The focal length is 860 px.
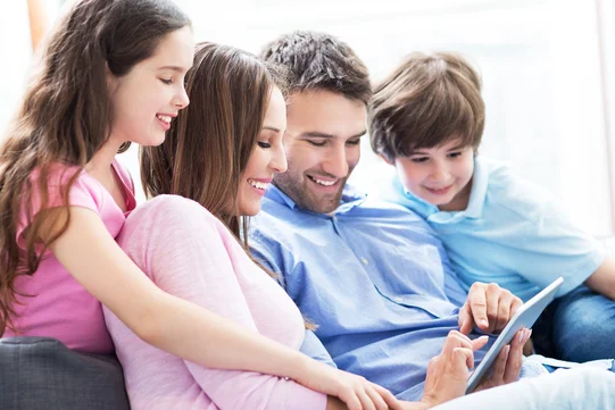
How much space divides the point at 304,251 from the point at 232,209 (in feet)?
0.90

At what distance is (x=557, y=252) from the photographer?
6.54 feet

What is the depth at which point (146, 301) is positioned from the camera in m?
1.12

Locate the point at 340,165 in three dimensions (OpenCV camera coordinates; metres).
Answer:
(0.07, -0.08, 1.78)

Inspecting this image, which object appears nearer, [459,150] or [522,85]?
[459,150]

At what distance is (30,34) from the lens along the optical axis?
9.27ft

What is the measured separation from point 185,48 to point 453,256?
980 mm

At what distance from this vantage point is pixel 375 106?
80.6 inches

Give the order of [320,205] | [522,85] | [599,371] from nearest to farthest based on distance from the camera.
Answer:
[599,371]
[320,205]
[522,85]

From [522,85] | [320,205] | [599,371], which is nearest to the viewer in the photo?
[599,371]

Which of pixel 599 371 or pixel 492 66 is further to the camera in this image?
pixel 492 66

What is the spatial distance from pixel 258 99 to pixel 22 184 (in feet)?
1.48

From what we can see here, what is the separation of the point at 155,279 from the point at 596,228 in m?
1.94

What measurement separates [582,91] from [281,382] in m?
1.95

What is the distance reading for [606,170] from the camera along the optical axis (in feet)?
9.01

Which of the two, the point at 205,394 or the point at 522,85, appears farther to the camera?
the point at 522,85

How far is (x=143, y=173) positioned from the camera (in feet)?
4.93

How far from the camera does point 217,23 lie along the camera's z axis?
10.4 ft

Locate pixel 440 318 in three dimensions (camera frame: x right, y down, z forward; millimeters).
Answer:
(266, 227, 1712)

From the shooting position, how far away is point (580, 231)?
2.03m

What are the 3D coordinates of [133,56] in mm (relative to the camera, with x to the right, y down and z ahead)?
(-256, -219, 1265)

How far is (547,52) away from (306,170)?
159 cm

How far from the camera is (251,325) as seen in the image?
3.91 feet
